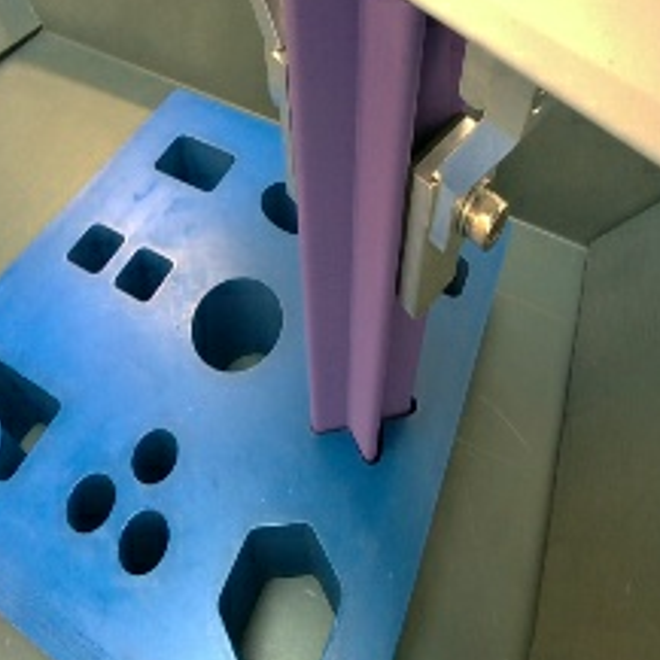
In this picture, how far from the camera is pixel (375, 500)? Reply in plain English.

Close to 7.2 inches.

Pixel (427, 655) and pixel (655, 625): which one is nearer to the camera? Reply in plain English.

It looks like pixel (655, 625) is nearer.

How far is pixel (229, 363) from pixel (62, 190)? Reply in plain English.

About 7.4 inches apart.

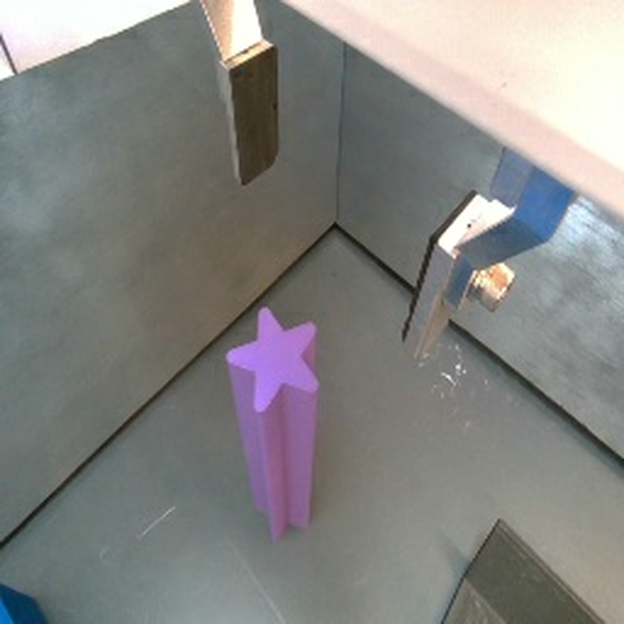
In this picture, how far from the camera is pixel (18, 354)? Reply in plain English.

Close to 10.8 inches.

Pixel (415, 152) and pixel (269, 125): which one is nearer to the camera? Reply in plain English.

It looks like pixel (269, 125) is nearer.

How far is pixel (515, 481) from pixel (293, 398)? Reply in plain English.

About 9.0 inches apart.

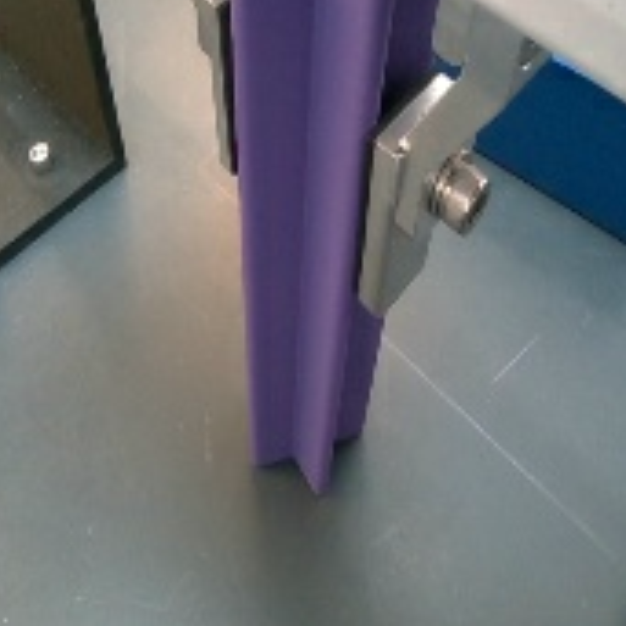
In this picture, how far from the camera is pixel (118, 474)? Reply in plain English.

Close to 7.9 inches.

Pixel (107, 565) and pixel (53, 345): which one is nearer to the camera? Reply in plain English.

It looks like pixel (107, 565) is nearer.

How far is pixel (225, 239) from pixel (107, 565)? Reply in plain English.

About 4.6 inches apart.

